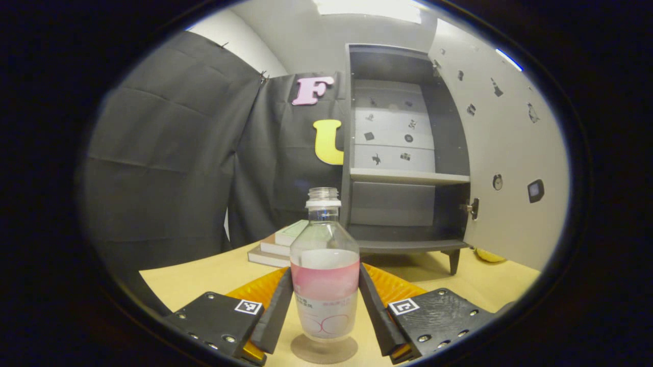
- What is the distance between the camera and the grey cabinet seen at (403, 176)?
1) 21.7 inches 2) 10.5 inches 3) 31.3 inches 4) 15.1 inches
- 4
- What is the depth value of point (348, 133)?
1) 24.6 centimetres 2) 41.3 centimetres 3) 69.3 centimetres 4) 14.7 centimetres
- 2
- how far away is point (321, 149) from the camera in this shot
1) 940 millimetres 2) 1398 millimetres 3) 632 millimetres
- 1
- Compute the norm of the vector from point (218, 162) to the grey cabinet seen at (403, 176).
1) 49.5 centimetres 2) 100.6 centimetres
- 2
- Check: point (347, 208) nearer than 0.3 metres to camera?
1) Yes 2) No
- 2
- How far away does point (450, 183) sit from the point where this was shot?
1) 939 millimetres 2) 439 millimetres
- 2
